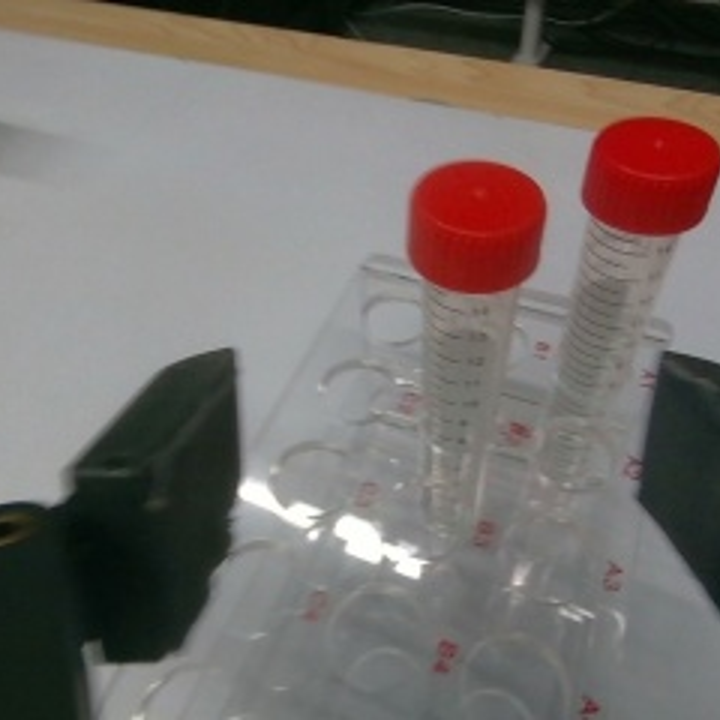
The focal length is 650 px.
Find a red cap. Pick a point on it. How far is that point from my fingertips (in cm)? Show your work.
Where the fingertips would meet: pixel (428, 397), depth ≈ 11.2 cm
Red cap: pixel (478, 202), depth ≈ 9.6 cm
Forward = object depth - fingertip depth = 9.6 - 11.2 = -1.6 cm
Right of the fingertips ≈ 0.6 cm
Down from the fingertips ≈ -3.0 cm
Straight-line distance = √(forward² + right² + down²) = √((-1.6)² + 0.6² + (-3.0)²) = 3.5 cm
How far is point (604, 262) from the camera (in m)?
0.12
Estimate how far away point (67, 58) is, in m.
0.41
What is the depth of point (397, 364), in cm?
24.2
